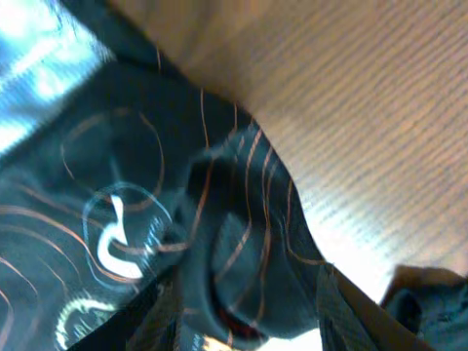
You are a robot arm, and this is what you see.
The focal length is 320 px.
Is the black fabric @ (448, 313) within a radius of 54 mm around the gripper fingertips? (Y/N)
N
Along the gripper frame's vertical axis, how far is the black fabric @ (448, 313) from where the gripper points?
down by 63 mm
